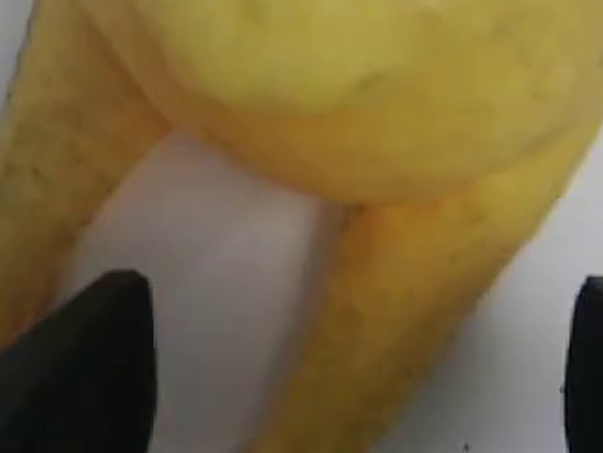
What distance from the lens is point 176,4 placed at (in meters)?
0.092

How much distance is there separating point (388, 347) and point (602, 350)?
4.3 cm

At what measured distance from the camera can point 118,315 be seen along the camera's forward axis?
4.17 inches

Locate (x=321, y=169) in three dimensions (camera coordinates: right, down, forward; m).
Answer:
(0.002, -0.007, 0.113)

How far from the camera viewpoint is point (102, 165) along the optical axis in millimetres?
158

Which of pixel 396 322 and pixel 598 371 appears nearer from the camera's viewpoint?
pixel 598 371

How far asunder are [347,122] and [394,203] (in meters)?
0.031

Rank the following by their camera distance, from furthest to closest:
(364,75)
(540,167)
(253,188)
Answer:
(253,188)
(540,167)
(364,75)

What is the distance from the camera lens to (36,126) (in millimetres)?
150

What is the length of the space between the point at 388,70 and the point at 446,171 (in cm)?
2.5

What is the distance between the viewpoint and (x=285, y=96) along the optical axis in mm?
94

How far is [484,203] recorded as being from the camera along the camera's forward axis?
13.2cm

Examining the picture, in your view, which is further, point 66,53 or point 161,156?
point 161,156

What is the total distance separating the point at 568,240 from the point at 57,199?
3.58 inches

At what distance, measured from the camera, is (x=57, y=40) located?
144 millimetres

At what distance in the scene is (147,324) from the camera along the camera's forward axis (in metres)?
0.118

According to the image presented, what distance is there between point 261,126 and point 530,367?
0.292 ft

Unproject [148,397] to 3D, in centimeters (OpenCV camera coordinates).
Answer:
(-1.9, 2.1, 12.1)

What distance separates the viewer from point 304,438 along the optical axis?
0.493 feet

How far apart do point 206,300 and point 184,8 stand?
0.288ft

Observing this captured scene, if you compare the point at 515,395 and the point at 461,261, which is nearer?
the point at 461,261

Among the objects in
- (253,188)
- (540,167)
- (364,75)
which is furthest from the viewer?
(253,188)

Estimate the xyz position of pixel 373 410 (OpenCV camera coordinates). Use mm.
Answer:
(11, 29, 148)
